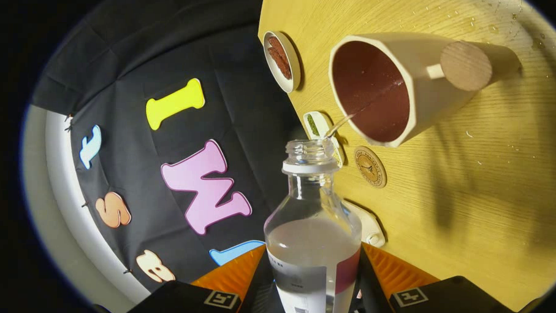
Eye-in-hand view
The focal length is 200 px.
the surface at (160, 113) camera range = 78.4 cm
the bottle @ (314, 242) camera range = 10.0 cm
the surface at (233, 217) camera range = 75.5 cm
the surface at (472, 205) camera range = 15.6 cm
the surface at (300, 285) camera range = 9.9 cm
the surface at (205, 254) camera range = 74.5 cm
